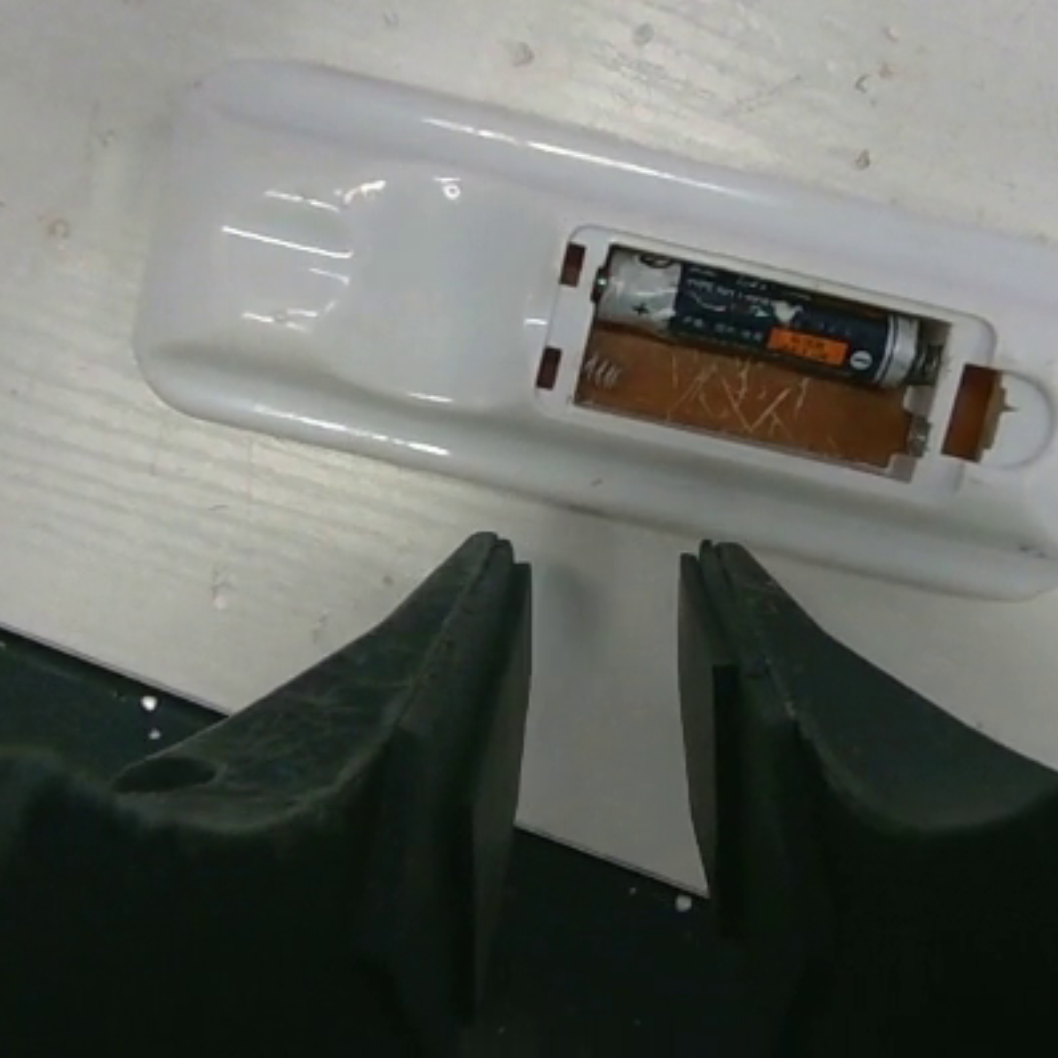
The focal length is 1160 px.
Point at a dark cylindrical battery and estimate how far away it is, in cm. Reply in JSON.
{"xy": [692, 301], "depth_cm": 15.0}
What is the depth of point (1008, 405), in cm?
15.0
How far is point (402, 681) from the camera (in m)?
0.094
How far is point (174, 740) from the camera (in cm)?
17.5
